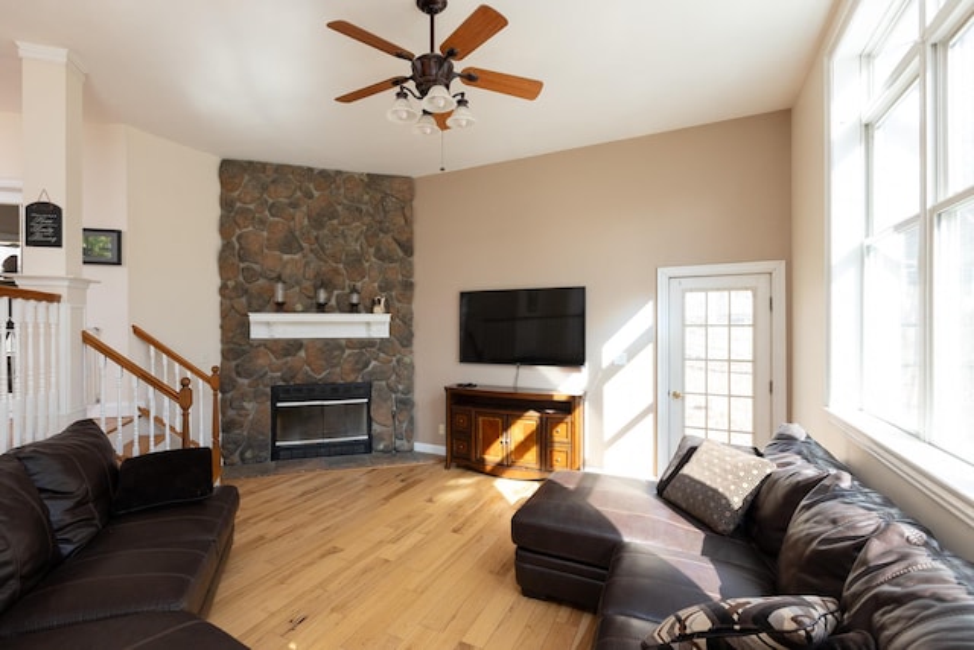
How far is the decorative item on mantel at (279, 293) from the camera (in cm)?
466.0
